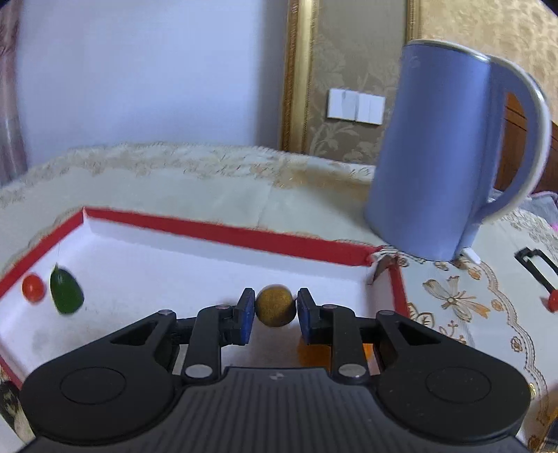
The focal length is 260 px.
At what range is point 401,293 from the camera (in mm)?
164

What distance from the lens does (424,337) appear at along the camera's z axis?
68 millimetres

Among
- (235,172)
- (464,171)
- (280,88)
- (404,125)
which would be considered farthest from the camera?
(280,88)

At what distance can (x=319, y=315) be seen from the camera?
0.098 meters

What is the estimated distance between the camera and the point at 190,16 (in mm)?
593

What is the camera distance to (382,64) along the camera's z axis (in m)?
0.613

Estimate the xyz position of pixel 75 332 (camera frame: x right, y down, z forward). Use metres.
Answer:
(-0.154, 0.078, 0.146)

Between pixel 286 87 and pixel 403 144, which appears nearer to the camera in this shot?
pixel 403 144

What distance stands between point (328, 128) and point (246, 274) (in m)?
0.644

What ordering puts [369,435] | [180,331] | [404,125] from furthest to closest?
1. [404,125]
2. [180,331]
3. [369,435]

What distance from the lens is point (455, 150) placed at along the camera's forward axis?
19.5 centimetres

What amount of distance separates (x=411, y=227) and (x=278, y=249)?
14.7 cm

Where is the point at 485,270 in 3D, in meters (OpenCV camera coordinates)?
(0.251, 0.047, 0.235)

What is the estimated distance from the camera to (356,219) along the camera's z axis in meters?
0.316

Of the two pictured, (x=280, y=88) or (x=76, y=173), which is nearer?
(x=76, y=173)

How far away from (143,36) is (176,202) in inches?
29.84

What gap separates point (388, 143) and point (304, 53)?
51.7cm

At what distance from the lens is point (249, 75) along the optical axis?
0.718 m

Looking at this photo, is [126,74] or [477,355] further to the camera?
[126,74]

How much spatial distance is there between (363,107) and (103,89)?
90.4 cm

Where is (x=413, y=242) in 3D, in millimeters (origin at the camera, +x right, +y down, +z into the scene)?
(148, 11, 253)

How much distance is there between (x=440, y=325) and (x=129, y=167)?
0.530 m

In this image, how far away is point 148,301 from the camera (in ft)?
0.602
